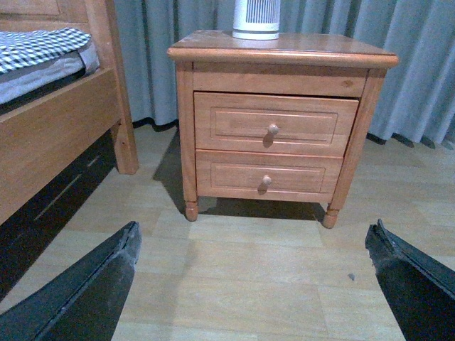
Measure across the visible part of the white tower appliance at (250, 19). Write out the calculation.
Physical size ≈ 11.2 cm
Edge pixels: (234, 19), (279, 19)
Size in the image = 279 - 234 = 45 px
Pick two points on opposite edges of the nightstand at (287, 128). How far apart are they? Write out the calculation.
Physical size ≈ 42.8 cm
Edge pixels: (180, 123), (366, 133)
Size in the image = sqrt((366 - 180)^2 + (133 - 123)^2) = 186 px
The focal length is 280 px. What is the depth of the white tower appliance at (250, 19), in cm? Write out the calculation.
Depth = focal length * physical size / size in the image = 280 * 11.2 / 45 = 69.7 cm
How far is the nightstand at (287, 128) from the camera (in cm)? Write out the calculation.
Depth = focal length * physical size / size in the image = 280 * 42.8 / 186 = 64.4 cm
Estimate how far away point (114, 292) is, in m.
0.083
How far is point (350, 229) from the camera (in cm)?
82.5
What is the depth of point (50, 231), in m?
0.765
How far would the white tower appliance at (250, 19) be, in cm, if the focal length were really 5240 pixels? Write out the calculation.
Depth = focal length * physical size / size in the image = 5240 * 11.2 / 45 = 1304.2 cm
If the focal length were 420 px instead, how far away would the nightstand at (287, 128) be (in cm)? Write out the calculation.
Depth = focal length * physical size / size in the image = 420 * 42.8 / 186 = 96.6 cm
